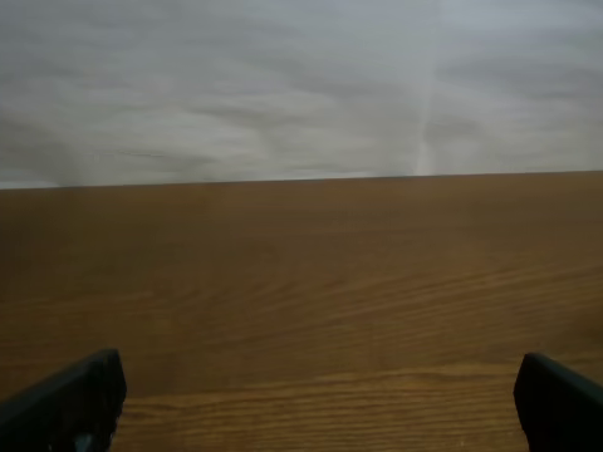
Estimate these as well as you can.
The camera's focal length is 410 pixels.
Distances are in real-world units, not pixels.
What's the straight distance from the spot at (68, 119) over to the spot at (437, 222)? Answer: The actual distance between the spot at (68, 119) and the spot at (437, 222) is close to 52.2 centimetres.
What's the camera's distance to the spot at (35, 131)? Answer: The spot at (35, 131) lies at roughly 57.4 centimetres from the camera.
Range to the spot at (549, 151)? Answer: The camera is separated from the spot at (549, 151) by 67.4 centimetres.
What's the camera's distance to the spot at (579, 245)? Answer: In camera coordinates, the spot at (579, 245) has a depth of 47.9 centimetres.
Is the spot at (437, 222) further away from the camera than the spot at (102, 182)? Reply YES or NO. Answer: NO
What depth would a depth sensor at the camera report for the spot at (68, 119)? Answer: By my estimate, the spot at (68, 119) is 57.1 centimetres from the camera.
